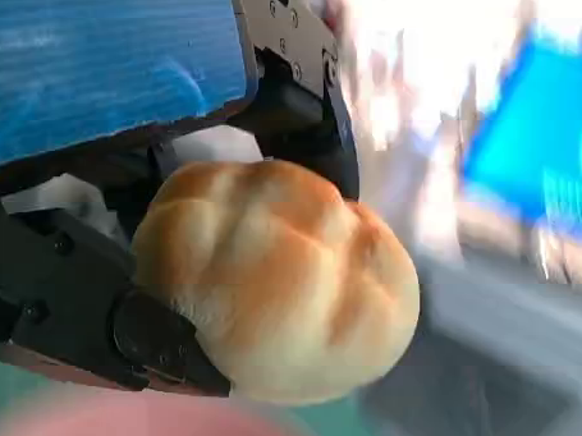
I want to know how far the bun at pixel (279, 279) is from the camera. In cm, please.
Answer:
10.5 cm
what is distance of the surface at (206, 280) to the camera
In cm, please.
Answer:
10.6 cm
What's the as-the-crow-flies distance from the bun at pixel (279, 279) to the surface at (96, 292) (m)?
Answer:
0.038 m
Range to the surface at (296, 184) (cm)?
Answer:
11.4 cm
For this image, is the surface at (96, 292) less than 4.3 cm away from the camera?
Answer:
No
